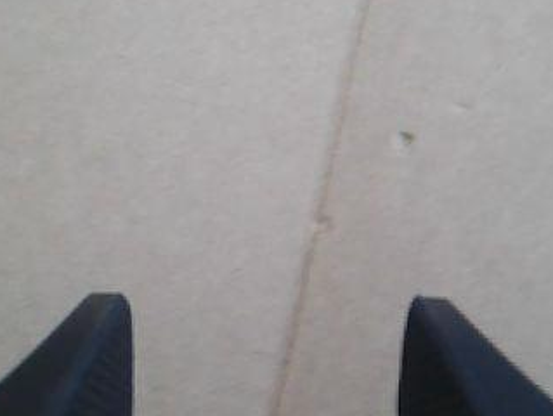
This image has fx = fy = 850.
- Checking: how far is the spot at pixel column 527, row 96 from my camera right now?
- The spot at pixel column 527, row 96 appears at a camera distance of 11.5 inches.
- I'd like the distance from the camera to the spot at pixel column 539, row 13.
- The spot at pixel column 539, row 13 is at a depth of 11.6 inches.
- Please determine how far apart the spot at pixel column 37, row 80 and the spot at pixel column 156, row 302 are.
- The spot at pixel column 37, row 80 and the spot at pixel column 156, row 302 sit about 3.4 inches from each other.
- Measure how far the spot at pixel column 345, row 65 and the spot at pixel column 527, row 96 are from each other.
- The distance from the spot at pixel column 345, row 65 to the spot at pixel column 527, row 96 is 2.5 inches.
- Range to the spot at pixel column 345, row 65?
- The spot at pixel column 345, row 65 appears at a camera distance of 11.8 inches.
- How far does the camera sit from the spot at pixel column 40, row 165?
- From where the picture was taken, the spot at pixel column 40, row 165 is about 11.4 inches away.
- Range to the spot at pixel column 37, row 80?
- The range from the camera to the spot at pixel column 37, row 80 is 11.5 inches.
